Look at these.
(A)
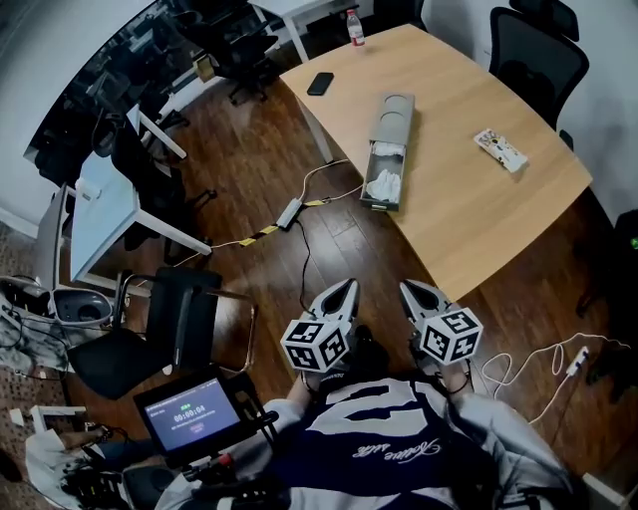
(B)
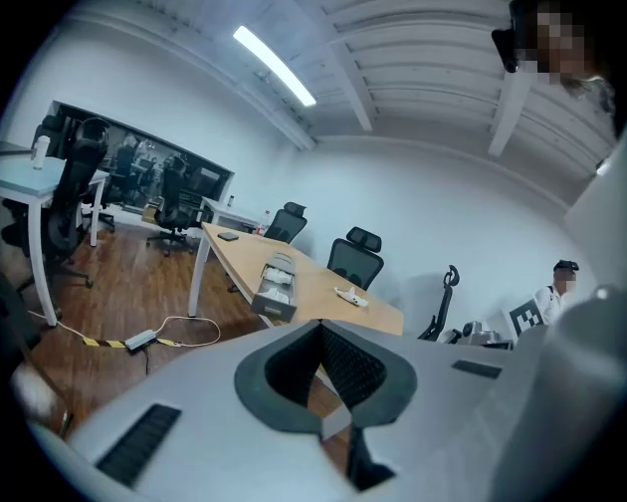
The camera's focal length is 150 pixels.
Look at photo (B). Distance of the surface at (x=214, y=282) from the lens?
154 centimetres or so.
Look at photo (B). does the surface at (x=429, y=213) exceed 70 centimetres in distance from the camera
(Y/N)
Y
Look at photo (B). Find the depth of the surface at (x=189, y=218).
It's about 161 centimetres away.
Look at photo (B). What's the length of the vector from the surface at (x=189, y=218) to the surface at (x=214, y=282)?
Close to 91 centimetres.
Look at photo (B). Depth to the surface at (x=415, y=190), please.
Depth: 157 centimetres.
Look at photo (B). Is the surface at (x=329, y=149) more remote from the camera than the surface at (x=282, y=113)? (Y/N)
Y
